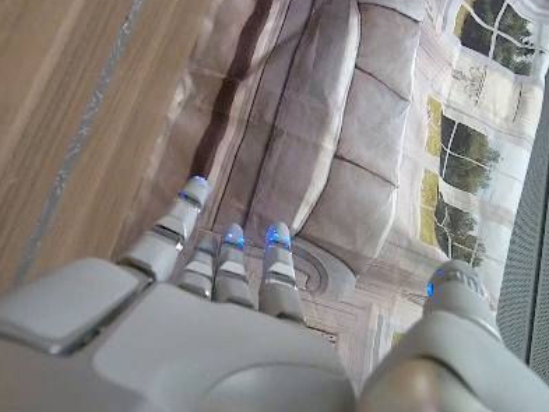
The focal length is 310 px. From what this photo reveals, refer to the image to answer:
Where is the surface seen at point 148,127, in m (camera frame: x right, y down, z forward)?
(-0.195, -0.110, 0.488)

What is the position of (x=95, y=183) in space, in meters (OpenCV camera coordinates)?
(-0.204, -0.022, 0.355)

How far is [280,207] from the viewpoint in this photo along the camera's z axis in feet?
1.779

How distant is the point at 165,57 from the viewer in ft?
1.519

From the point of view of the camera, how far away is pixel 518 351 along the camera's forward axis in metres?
1.296

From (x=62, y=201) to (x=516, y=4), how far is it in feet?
3.744

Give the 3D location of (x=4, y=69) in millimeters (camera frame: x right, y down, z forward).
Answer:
(-152, -71, 179)

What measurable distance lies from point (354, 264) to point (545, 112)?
169.8 centimetres

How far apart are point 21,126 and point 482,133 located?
0.894 metres

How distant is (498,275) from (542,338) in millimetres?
843

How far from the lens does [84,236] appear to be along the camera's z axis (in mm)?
368

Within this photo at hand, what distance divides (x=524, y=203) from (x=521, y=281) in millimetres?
367

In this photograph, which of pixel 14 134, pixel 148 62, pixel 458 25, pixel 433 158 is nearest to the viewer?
pixel 14 134

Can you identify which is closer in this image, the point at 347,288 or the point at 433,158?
the point at 347,288

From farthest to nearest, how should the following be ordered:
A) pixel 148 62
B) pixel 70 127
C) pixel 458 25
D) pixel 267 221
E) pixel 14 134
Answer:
pixel 458 25 → pixel 267 221 → pixel 148 62 → pixel 70 127 → pixel 14 134

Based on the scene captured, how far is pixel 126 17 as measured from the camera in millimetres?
305

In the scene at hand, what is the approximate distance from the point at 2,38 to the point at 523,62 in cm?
106.6

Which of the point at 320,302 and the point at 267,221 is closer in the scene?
the point at 267,221

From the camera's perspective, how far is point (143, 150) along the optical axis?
49.8cm

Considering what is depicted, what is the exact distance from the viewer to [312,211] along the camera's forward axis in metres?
0.557

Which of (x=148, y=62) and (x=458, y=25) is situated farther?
(x=458, y=25)

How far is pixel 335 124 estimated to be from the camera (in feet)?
1.939

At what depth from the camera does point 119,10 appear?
0.288 m
